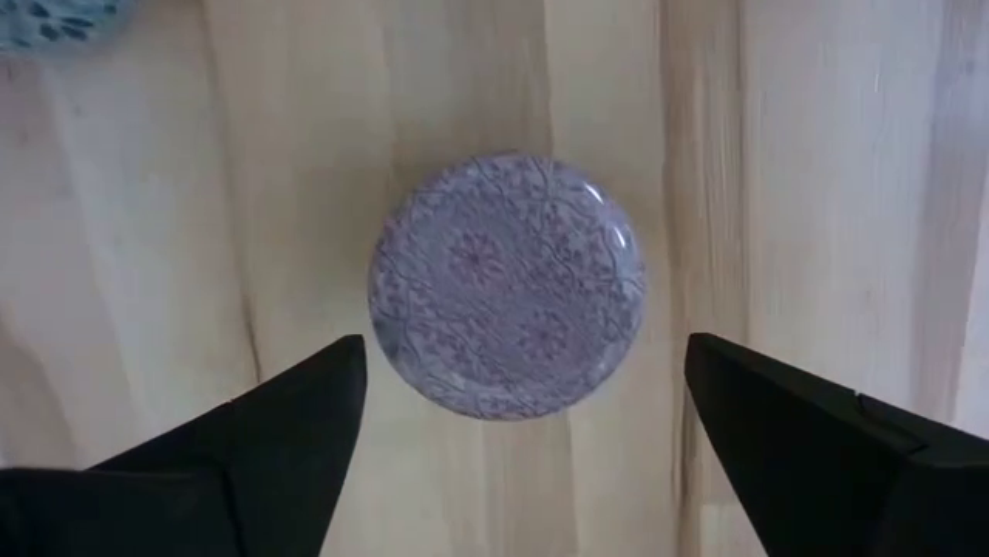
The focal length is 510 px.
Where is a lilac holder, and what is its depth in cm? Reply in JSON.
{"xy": [506, 285], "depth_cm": 10.9}
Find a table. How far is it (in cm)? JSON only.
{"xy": [155, 232], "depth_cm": 14.2}
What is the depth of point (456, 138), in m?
0.139
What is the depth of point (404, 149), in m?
0.139
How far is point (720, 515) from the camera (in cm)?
16.7
